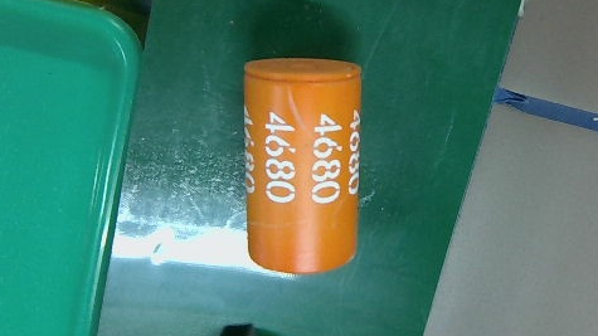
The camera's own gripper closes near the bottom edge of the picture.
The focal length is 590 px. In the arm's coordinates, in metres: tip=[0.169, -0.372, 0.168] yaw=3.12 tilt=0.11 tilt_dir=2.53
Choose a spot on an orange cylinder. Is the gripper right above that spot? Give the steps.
Orange cylinder: pixel (301, 101)
Going straight down, the gripper lands at: (392, 212)
Gap right in the picture: about -0.035 m
Gap up in the picture: about 0.059 m
Picture right, in the arm's axes = (cos(yaw), sin(yaw)) = (cos(3.12), sin(3.12)) = (-1.000, 0.022)
Picture up, in the arm's axes = (-sin(yaw), cos(yaw)) = (-0.022, -1.000)
Move = gap right * picture right + gap up * picture up = -0.035 * (-1.000, 0.022) + 0.059 * (-0.022, -1.000) = (0.034, -0.060) m
New position = tip + move = (0.169, -0.372) + (0.034, -0.060) = (0.203, -0.432) m
Length of the move = sqrt(0.034^2 + (-0.060)^2) = 0.069 m
Lined up (within 0.02 m)? 0.069 >= 0.02, so no
